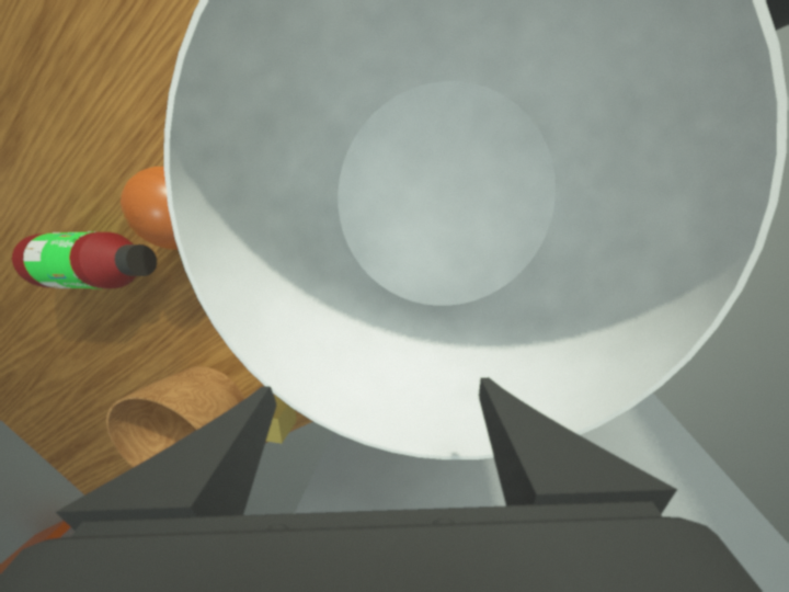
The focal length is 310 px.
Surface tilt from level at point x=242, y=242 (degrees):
88
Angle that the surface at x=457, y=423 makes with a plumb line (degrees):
1
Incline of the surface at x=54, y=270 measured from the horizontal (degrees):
4
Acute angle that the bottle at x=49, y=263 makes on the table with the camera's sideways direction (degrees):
3
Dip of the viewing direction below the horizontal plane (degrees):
66
